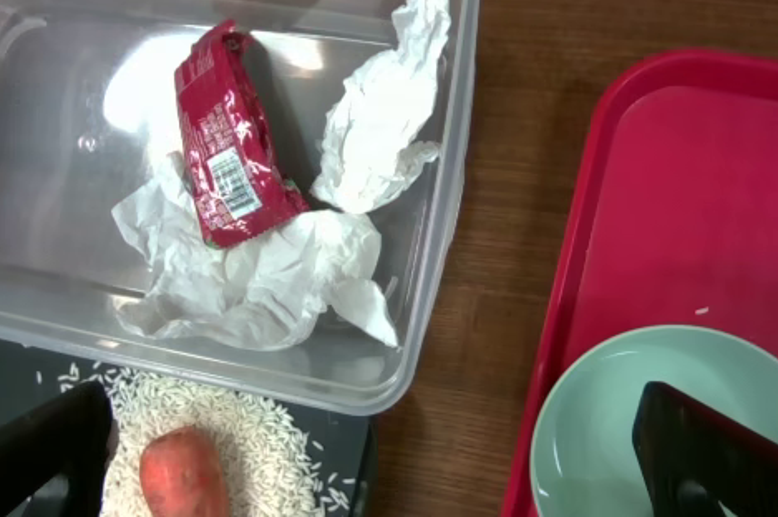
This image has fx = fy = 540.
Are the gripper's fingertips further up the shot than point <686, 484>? Yes.
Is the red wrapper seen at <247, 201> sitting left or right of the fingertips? Left for the red wrapper seen at <247, 201>.
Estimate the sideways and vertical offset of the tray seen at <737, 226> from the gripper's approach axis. The sideways and vertical offset from the gripper's axis to the tray seen at <737, 226> is 17.7cm to the right and 4.6cm down.
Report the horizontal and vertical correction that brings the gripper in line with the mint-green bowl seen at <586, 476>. Move 10.1cm to the right and 15.3cm down to align with the mint-green bowl seen at <586, 476>.
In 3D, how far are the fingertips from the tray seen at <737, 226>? The fingertips are 24.7cm from the tray seen at <737, 226>.
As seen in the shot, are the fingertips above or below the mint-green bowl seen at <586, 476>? The fingertips appear above the mint-green bowl seen at <586, 476> in the shot.
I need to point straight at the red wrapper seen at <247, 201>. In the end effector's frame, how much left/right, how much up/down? To line the gripper up with the red wrapper seen at <247, 201> in its own frame, it should move 6.3cm to the left and 3.5cm down.
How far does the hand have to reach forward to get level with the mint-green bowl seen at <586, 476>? Still 10.8cm.
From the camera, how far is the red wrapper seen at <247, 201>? 26.2cm or so.
